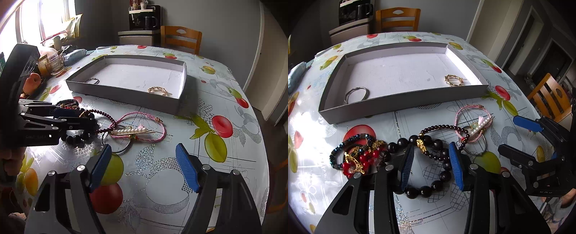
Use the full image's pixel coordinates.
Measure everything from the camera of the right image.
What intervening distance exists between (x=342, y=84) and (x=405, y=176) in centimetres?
22.6

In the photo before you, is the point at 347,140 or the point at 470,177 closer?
the point at 470,177

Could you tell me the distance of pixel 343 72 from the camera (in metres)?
0.182

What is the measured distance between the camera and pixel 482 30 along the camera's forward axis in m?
1.324

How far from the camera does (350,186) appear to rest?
51 mm

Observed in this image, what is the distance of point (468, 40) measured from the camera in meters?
1.331

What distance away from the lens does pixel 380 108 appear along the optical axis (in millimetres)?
143

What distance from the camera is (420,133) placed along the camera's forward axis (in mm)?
135

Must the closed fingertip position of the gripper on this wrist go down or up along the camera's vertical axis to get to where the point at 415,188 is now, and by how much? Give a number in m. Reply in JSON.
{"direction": "down", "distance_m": 0.046}

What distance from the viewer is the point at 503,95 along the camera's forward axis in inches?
9.70

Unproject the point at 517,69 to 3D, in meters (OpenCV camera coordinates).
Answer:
(2.435, -1.408, 2.255)

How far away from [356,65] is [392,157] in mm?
251

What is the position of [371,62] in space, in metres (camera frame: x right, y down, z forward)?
(-0.151, -0.140, 0.222)

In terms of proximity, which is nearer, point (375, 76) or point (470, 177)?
point (470, 177)

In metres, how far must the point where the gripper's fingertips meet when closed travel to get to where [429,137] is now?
0.013

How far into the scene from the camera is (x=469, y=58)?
1.078 ft

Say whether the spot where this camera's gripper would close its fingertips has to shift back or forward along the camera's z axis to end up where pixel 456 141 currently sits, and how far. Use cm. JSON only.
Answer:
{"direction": "forward", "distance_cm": 2.4}

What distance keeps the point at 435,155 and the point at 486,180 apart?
72 mm

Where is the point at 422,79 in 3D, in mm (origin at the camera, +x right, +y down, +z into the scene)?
(-19, -77, 210)

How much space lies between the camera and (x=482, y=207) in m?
0.041

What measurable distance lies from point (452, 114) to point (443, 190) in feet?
0.383

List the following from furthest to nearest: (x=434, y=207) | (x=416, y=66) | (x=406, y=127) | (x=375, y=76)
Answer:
(x=416, y=66) > (x=375, y=76) > (x=406, y=127) > (x=434, y=207)

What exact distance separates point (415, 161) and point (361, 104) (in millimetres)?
100

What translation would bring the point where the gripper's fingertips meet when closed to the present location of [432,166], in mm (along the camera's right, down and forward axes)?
(1, 24, -1)

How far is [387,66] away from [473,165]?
251mm

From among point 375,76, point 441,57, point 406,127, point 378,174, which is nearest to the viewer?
point 378,174

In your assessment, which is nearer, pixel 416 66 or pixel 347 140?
pixel 347 140
